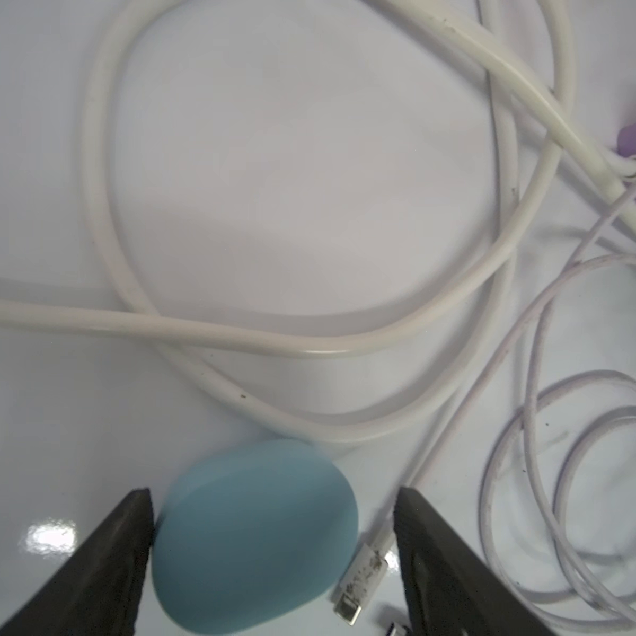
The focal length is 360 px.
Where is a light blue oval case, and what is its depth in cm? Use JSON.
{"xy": [257, 526], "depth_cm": 8.9}
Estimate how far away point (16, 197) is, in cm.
10.3
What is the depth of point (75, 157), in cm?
10.7
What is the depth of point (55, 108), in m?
0.106
